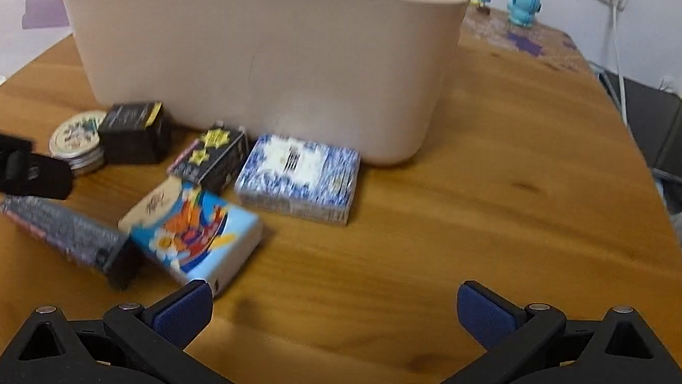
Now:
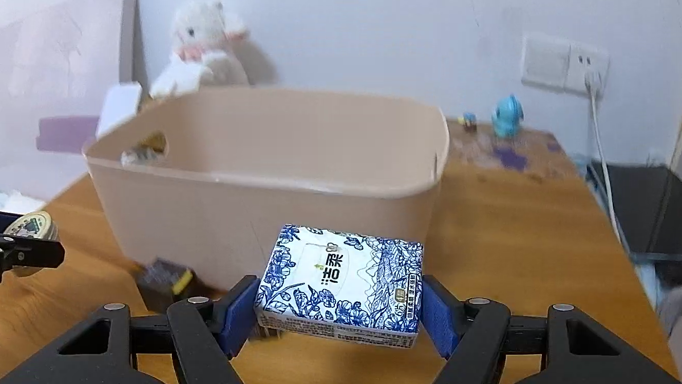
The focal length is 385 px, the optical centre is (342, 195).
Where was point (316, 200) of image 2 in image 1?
[322, 1]
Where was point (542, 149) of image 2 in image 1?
[557, 43]
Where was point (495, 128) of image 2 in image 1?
[510, 15]
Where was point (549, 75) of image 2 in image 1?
out of view
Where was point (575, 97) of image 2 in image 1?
[596, 2]
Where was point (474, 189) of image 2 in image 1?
[487, 62]
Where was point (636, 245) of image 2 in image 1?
[647, 158]
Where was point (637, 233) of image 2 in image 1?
[648, 146]
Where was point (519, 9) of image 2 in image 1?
out of view
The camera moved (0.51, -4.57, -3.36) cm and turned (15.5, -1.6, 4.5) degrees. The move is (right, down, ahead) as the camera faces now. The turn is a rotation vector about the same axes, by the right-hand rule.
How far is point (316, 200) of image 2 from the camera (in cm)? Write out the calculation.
Same point in image 1: (322, 1)
Lens distortion: too large to triangulate
Depth ≈ 21.6 cm
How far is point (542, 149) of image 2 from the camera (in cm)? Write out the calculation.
Same point in image 1: (557, 43)
Lens distortion: too large to triangulate
Depth ≈ 57.3 cm
